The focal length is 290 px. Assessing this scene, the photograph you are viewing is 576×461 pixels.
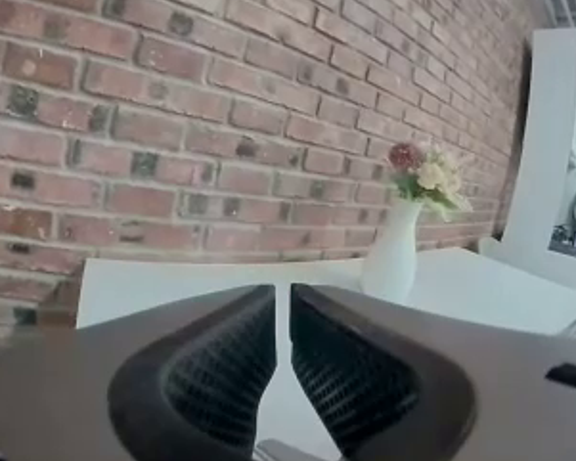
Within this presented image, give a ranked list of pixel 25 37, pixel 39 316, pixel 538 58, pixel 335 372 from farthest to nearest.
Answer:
pixel 538 58, pixel 39 316, pixel 25 37, pixel 335 372

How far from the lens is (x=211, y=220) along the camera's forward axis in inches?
21.24

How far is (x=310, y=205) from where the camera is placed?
26.07 inches

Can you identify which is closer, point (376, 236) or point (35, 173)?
point (35, 173)

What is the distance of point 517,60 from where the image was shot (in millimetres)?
1168

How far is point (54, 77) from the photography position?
0.308 metres

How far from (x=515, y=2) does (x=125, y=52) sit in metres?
1.930

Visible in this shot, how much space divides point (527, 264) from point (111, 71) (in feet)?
6.103

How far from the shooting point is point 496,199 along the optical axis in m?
1.420

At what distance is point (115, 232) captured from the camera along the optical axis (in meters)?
0.452

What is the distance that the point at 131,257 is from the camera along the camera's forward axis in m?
0.483

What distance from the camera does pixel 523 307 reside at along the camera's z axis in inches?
27.14

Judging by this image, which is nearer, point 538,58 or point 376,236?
point 376,236

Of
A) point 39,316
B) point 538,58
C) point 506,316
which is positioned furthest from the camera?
point 538,58

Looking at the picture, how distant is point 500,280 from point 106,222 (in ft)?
3.604

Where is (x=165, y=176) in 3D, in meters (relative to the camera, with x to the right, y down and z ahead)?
(-0.208, -0.083, 0.461)

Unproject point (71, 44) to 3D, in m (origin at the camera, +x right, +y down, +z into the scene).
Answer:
(-0.322, -0.249, 0.299)

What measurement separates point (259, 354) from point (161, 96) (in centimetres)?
43.6

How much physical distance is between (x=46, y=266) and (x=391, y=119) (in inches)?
32.75

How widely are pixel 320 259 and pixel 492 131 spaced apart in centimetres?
109.5

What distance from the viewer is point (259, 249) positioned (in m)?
0.626

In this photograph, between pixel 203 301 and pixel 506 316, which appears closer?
pixel 203 301

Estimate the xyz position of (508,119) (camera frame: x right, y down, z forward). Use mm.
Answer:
(1182, -514, 1243)
